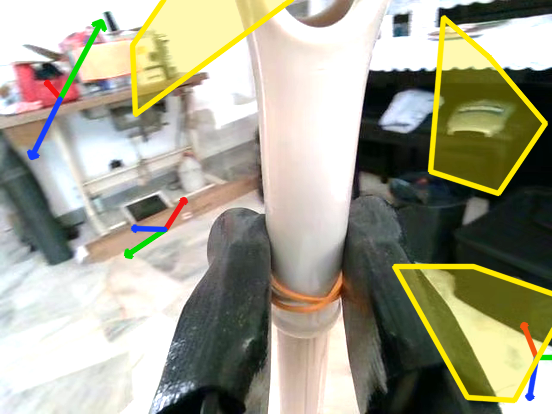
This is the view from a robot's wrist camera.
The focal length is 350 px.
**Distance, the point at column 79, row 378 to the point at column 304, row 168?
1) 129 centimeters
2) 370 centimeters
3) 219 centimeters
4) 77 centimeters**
1)

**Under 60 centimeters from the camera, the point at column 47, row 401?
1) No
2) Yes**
1)

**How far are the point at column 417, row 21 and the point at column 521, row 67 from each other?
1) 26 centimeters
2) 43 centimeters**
2)

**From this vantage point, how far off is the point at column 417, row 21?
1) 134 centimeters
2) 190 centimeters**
1)

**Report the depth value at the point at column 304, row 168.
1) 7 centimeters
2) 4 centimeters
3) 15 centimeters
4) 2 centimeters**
1)

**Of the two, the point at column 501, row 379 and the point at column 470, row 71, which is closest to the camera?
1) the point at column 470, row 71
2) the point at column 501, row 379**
2)

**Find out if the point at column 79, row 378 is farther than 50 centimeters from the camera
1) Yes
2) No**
1)

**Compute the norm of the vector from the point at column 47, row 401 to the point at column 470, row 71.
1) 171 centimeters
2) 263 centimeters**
1)

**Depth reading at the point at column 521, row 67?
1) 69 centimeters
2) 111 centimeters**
2)

